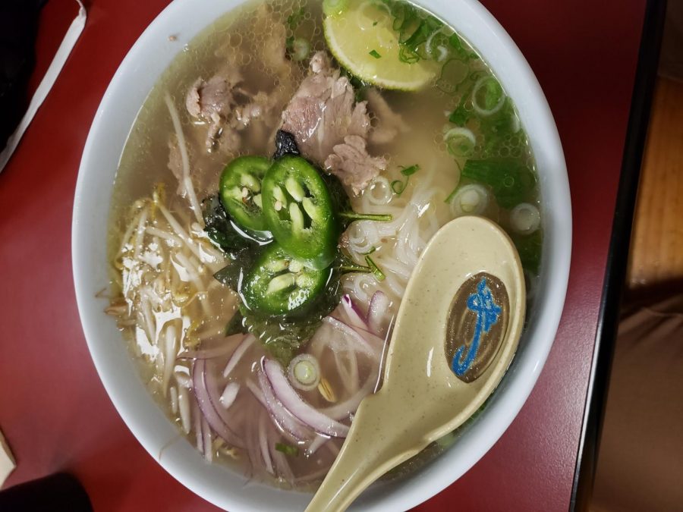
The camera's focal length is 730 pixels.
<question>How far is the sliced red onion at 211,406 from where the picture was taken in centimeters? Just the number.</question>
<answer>31.1</answer>
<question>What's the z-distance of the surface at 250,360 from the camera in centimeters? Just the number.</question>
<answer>31.4</answer>
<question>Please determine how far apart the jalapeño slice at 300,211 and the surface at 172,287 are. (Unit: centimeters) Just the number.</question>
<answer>7.5</answer>
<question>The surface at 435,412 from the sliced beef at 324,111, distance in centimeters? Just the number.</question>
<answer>12.8</answer>
